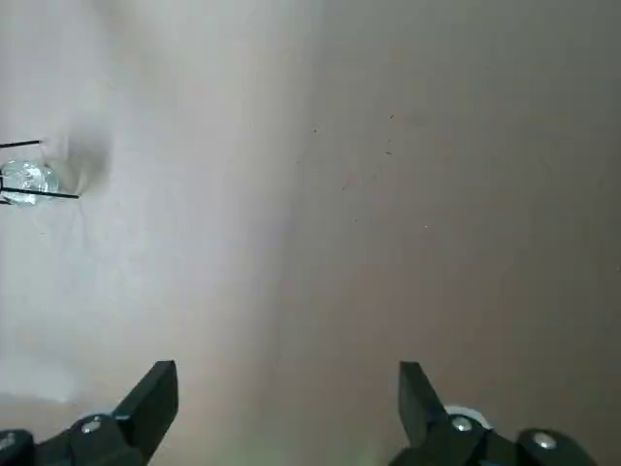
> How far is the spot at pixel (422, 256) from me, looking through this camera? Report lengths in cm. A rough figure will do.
It's about 61 cm away.
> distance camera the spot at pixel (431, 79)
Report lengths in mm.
It's 571 mm away.
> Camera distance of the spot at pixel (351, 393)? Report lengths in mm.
Approximately 647 mm.
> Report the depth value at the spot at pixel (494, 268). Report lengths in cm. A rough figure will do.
Approximately 60 cm.
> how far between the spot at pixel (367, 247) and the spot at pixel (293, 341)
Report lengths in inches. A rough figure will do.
Somewhere around 8 in.
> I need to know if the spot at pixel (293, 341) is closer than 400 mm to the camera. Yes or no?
No
